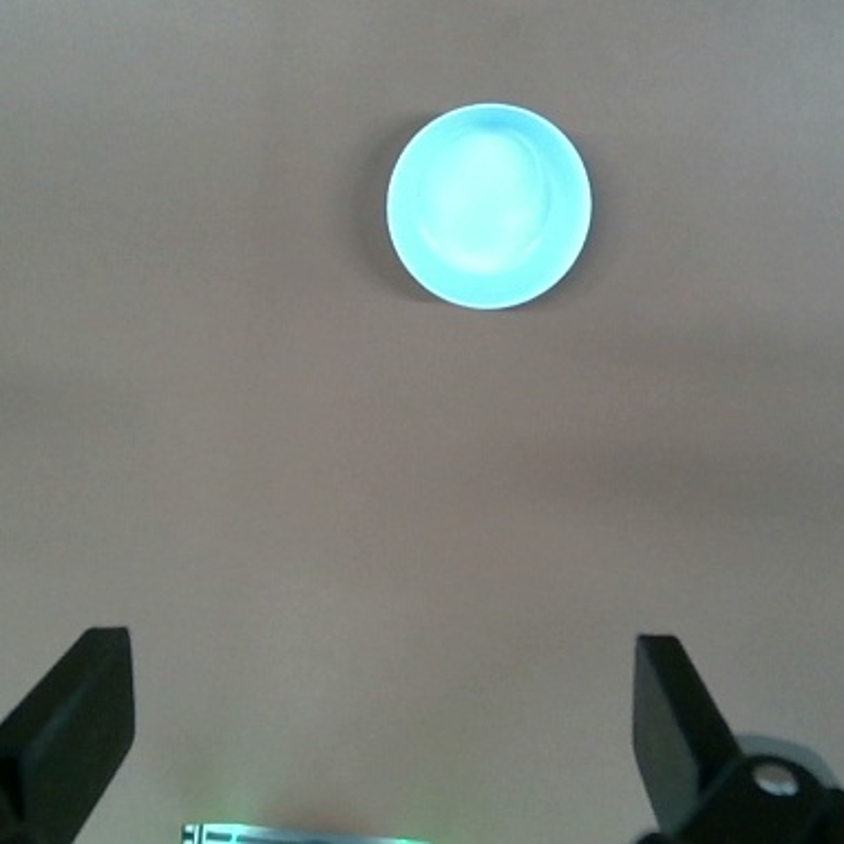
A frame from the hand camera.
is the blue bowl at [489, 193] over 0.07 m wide Yes.
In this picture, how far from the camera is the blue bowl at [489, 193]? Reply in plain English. The camera is separated from the blue bowl at [489, 193] by 0.534 m.
